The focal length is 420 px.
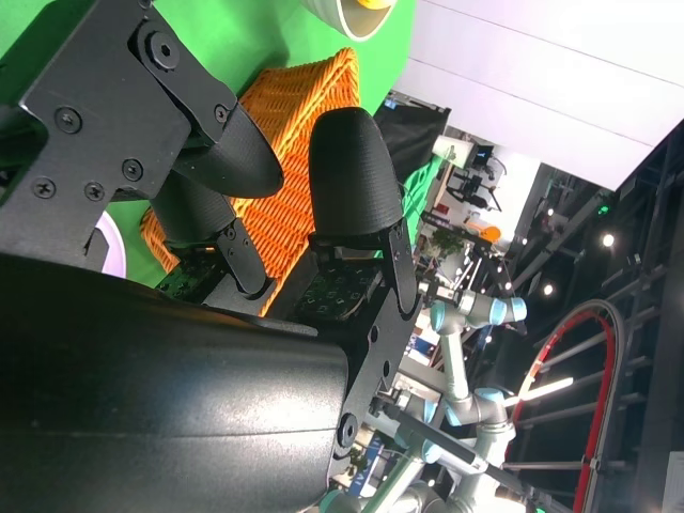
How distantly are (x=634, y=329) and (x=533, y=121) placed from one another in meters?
2.551

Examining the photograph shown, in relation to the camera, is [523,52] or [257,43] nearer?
[257,43]

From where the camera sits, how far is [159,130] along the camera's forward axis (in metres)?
0.070

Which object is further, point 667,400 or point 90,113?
point 667,400

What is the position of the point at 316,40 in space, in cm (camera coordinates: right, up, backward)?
(-3.9, 25.9, -49.4)

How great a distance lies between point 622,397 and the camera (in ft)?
11.590

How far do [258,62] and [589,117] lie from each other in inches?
83.82

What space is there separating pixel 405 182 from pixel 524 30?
1.246 meters

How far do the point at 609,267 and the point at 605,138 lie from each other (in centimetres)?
298.1

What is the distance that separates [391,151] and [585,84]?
1.347 m

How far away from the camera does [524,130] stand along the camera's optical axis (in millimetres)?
2293

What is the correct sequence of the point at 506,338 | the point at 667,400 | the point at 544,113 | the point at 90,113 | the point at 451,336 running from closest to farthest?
the point at 90,113 → the point at 451,336 → the point at 544,113 → the point at 667,400 → the point at 506,338

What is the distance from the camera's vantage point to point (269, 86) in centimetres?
40.0

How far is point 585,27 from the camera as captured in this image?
1.679 metres

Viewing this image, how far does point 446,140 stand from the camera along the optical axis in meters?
1.161

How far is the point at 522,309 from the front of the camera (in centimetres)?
126.4

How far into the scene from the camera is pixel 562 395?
4.473 metres

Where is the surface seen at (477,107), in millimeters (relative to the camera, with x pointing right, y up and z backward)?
(720, 834, -2317)

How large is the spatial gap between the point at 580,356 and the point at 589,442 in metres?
1.109

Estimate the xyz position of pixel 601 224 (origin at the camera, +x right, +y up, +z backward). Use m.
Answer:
(2.878, 0.352, -4.687)

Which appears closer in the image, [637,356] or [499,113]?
[499,113]

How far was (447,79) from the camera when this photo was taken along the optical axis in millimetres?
2254

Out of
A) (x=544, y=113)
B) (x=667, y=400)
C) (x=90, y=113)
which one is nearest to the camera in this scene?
(x=90, y=113)
